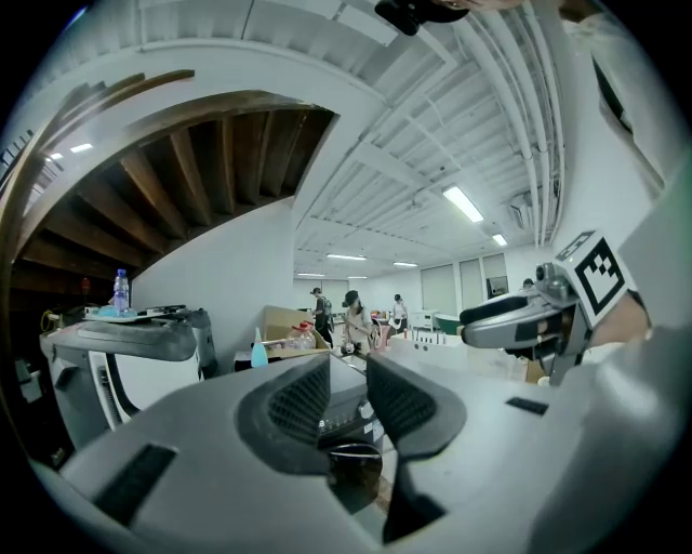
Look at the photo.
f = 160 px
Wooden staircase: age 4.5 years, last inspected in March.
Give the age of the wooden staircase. 4.5 years
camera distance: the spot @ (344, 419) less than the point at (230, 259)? Yes
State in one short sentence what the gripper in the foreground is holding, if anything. The gripper's jaws are open and don't appear to be holding anything.
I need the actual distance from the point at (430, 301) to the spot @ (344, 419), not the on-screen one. It comes to 5.84 m.
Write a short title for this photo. Gripper's view of a busy workroom
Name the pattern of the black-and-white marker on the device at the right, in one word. Checkered
